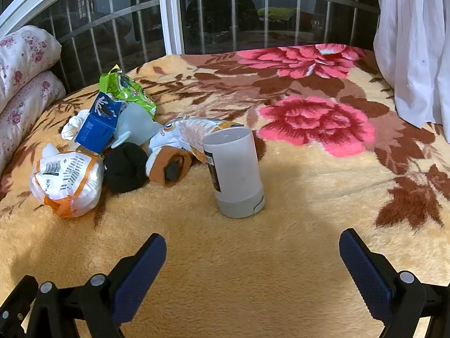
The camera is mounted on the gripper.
**Question:** What is the real-world size of the frosted plastic cup at [230, 152] at its longest, in millimetres?
**Answer:** 85 mm

**Question:** need width of the frosted plastic cup at [230, 152]
Use millimetres.
**Answer:** 43 mm

**Question:** Camera distance of the floral blanket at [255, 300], in millimetres?
**Answer:** 140 mm

